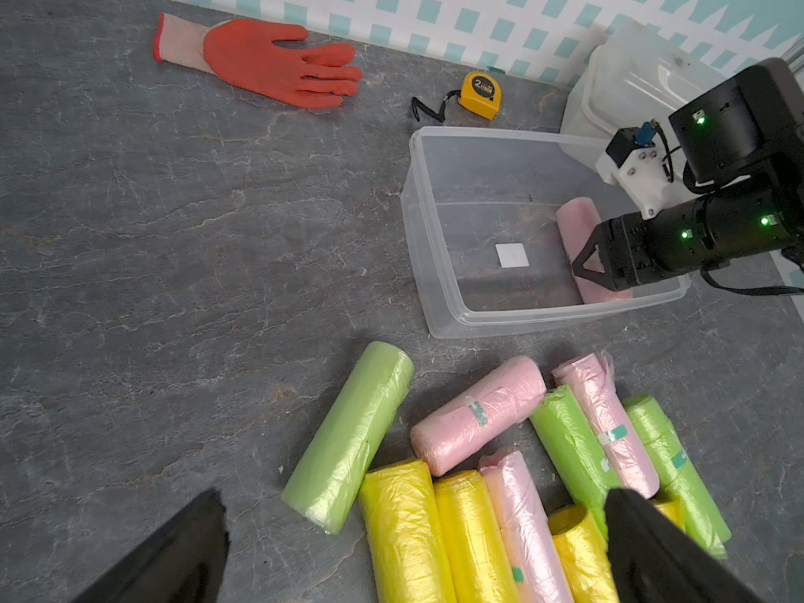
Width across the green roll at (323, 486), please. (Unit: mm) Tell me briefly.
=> Edge to edge, the green roll at (323, 486) spans 48 mm.
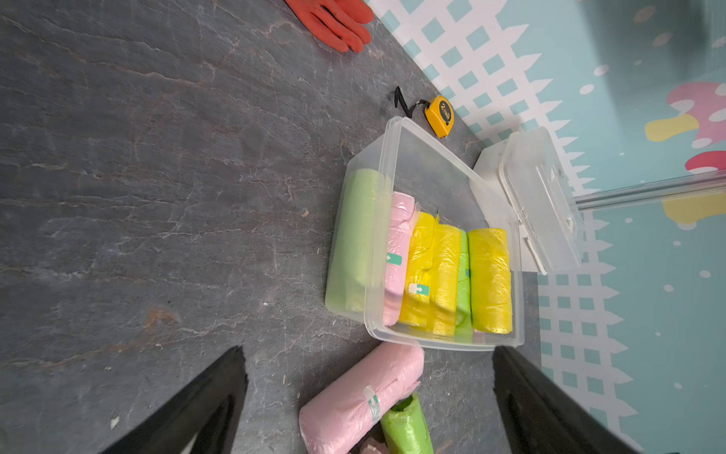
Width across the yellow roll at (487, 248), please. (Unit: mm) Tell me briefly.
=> Edge to edge, the yellow roll at (487, 248) spans 51 mm.
